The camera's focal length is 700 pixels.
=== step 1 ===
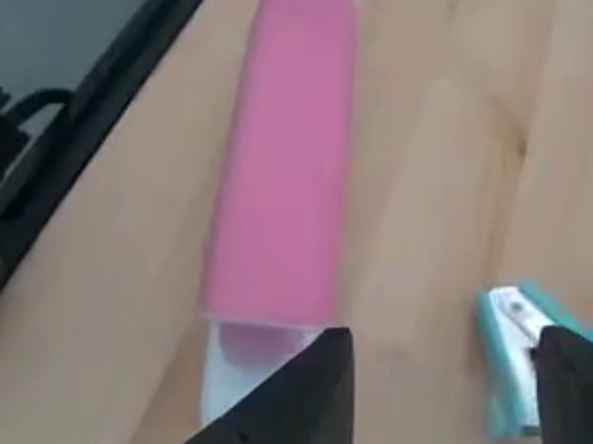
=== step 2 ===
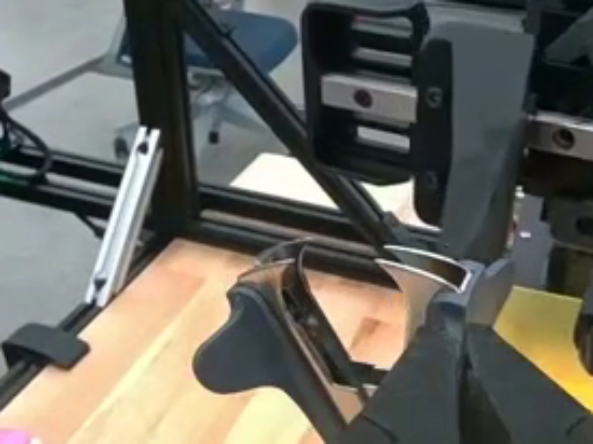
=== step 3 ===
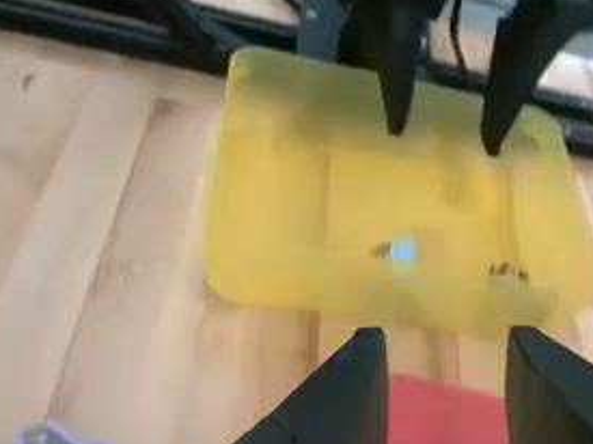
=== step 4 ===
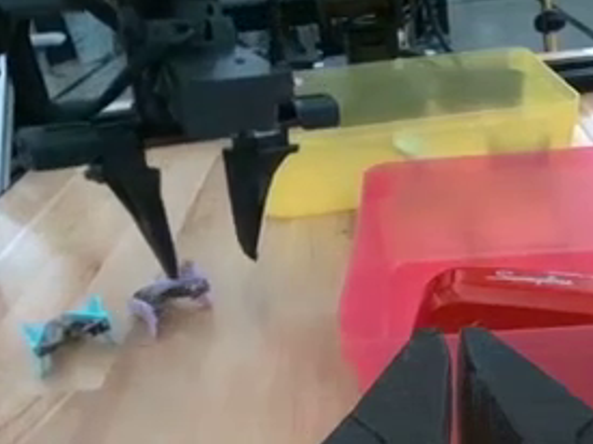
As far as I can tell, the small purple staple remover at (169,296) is 441mm from the camera.
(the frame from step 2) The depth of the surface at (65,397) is 497mm.
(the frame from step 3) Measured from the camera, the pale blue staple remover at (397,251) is 438mm away.
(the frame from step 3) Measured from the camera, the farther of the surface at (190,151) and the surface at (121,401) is the surface at (190,151).
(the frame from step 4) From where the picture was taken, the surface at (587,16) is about 4504mm away.
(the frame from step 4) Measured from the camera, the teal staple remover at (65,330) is 424mm away.
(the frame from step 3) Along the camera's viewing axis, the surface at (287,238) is 483mm out.
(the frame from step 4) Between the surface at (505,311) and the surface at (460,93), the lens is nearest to the surface at (505,311).
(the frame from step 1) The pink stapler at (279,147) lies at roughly 175mm from the camera.
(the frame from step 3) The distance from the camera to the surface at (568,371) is 83mm.
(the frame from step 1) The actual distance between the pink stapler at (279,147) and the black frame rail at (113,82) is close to 125mm.
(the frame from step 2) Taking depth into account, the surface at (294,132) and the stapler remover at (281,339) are 389mm apart.
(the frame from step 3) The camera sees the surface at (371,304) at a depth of 432mm.
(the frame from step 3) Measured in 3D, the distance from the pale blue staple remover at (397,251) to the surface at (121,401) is 183mm.
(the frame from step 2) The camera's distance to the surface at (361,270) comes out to 596mm.
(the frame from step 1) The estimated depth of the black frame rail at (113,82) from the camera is 277mm.
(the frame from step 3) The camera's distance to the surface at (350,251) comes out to 487mm.
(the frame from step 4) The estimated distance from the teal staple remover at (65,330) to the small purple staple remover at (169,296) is 61mm.
